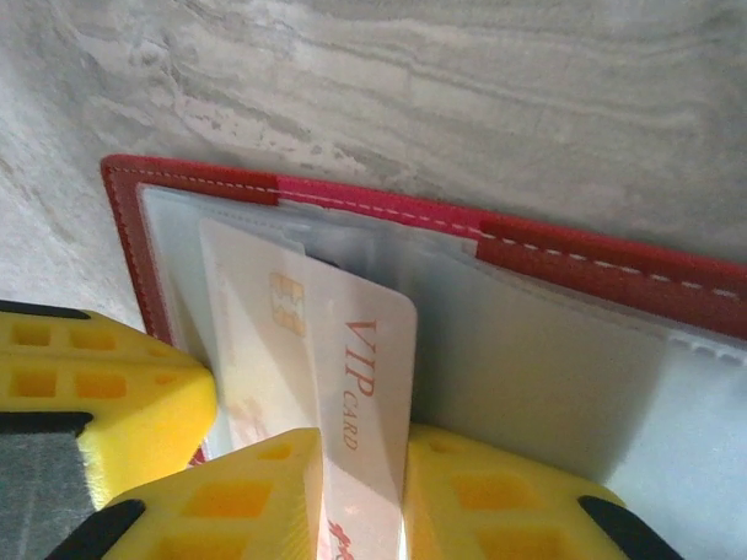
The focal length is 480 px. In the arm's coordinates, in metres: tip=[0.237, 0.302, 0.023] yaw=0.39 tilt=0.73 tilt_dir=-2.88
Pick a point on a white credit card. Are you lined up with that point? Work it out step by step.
White credit card: at (356, 364)
Where the gripper would land if lowered straight down: (360, 447)
Offset right in the picture ≈ 0.001 m
Offset up in the picture ≈ 0.020 m
Picture right, in the arm's axes = (cos(yaw), sin(yaw)) = (cos(0.39), sin(0.39)) = (0.925, 0.380)
Picture up, in the arm's axes = (-sin(yaw), cos(yaw)) = (-0.380, 0.925)
Move = offset right × picture right + offset up × picture up = 0.001 × (0.925, 0.380) + 0.020 × (-0.380, 0.925) = (-0.007, 0.019) m
New position = tip + move = (0.237, 0.302) + (-0.007, 0.019) = (0.230, 0.321) m
Distance to move = √((-0.007)² + 0.019²) = 0.02025 m
Lined up (within 0.02 m)? 0.02025 ≥ 0.02, so no
